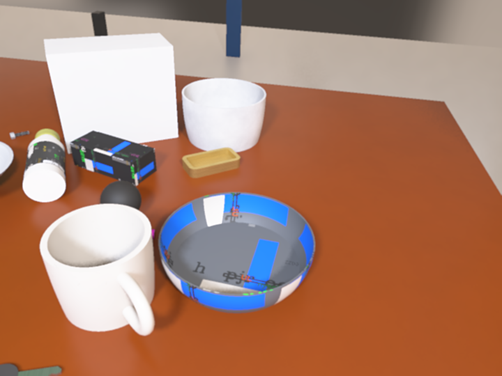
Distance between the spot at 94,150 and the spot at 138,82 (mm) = 114
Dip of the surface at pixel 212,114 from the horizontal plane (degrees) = 89
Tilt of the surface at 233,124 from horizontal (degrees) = 87
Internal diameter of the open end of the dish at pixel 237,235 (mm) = 141
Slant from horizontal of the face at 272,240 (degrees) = 0
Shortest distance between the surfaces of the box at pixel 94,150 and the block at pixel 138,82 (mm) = 9
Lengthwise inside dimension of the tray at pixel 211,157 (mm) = 62
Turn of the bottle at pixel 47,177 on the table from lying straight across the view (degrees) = 69
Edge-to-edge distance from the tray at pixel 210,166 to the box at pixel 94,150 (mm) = 34
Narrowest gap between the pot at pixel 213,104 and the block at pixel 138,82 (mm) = 9
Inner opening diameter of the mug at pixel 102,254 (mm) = 73
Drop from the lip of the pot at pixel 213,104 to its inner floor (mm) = 67
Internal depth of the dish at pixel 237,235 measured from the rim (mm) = 33
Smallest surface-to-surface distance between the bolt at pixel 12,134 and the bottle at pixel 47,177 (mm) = 67
